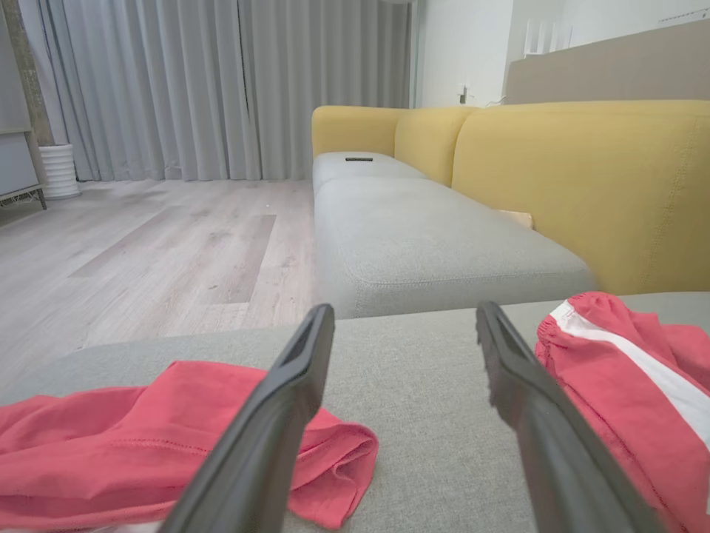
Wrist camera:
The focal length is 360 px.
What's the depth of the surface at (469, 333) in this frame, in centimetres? 40.7 centimetres
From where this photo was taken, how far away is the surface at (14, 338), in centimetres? 111.5 centimetres
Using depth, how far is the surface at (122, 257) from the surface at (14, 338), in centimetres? 64.6 centimetres
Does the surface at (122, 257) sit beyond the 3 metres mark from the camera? nope
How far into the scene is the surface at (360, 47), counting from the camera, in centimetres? 340.5 centimetres
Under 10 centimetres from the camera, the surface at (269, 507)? yep
